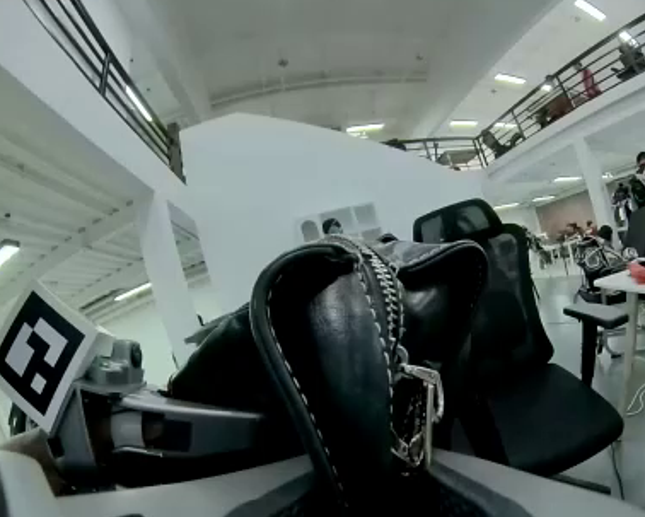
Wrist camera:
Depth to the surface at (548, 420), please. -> approx. 39 centimetres
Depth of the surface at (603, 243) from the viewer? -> approx. 110 centimetres
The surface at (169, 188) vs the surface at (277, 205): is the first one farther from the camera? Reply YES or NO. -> NO
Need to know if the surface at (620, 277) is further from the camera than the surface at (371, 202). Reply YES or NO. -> NO
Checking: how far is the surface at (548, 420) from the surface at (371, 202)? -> approx. 293 centimetres
